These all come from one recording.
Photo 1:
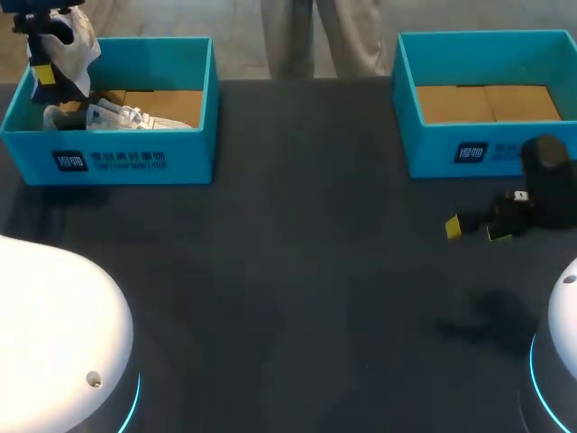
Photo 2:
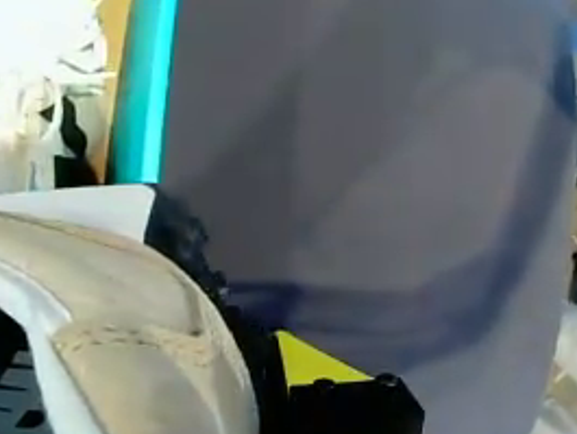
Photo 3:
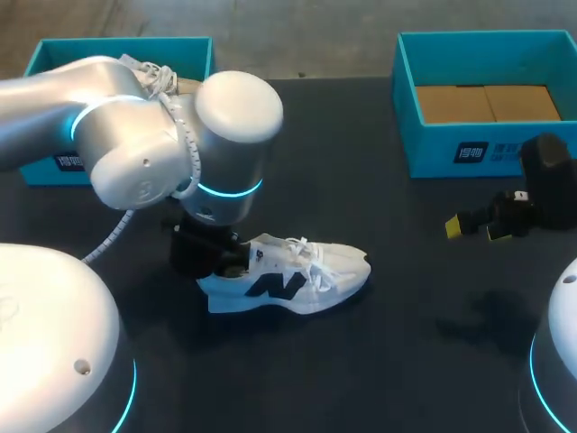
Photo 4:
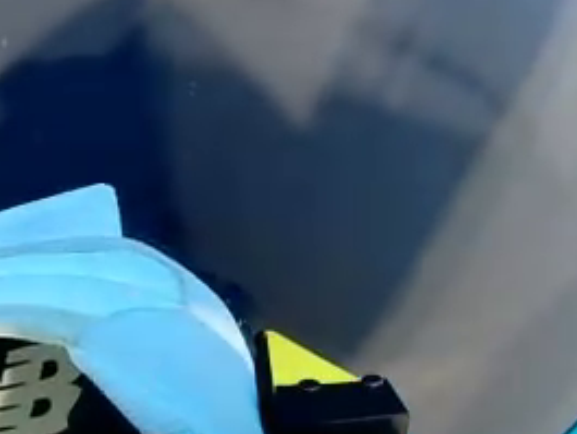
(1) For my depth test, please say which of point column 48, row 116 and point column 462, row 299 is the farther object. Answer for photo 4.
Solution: point column 462, row 299
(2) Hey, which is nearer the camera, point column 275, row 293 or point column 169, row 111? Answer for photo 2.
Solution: point column 169, row 111
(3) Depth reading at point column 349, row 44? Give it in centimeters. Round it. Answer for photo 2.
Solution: 41
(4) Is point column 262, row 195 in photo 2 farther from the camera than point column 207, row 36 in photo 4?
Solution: yes
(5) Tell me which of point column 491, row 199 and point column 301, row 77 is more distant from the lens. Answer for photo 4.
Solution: point column 491, row 199
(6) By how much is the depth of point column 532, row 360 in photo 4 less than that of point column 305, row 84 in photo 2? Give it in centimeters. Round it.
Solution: 13
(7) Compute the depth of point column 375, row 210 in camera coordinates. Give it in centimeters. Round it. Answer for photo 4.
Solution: 20
